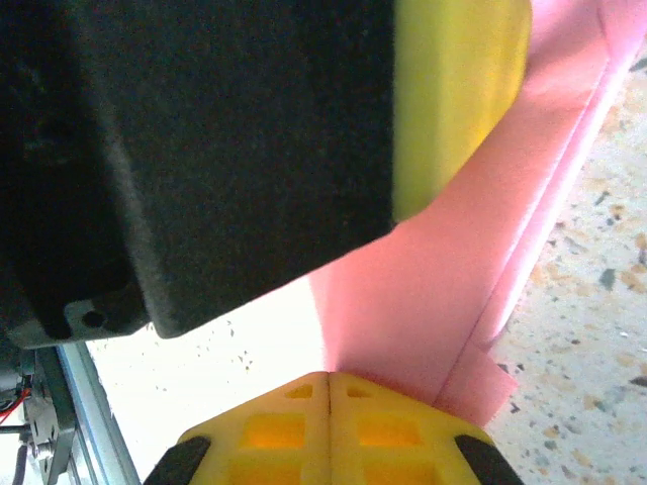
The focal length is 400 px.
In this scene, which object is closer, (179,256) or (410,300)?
(179,256)

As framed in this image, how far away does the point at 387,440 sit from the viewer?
0.236 ft

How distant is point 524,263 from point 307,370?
6.2 cm

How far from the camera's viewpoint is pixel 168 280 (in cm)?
4.7

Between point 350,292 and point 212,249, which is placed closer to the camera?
point 212,249

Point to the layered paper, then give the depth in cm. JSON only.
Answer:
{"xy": [455, 283], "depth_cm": 7.8}

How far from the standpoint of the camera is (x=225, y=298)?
5.0 cm

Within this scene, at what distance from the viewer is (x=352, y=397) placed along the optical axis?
7.7cm

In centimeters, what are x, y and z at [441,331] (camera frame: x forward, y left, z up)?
(8.0, -2.3, -1.7)

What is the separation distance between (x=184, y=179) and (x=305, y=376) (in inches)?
2.32

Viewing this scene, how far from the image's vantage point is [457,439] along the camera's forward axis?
62 millimetres

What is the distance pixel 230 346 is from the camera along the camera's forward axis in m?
0.13

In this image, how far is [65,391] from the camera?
0.878 feet

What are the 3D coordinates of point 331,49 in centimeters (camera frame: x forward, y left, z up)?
(3.9, -0.1, 2.0)

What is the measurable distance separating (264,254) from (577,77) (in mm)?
58

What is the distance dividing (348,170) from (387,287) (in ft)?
0.16

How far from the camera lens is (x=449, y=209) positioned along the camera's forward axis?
0.08 m

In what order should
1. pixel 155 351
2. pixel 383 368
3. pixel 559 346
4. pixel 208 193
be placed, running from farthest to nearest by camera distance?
pixel 155 351 → pixel 383 368 → pixel 559 346 → pixel 208 193
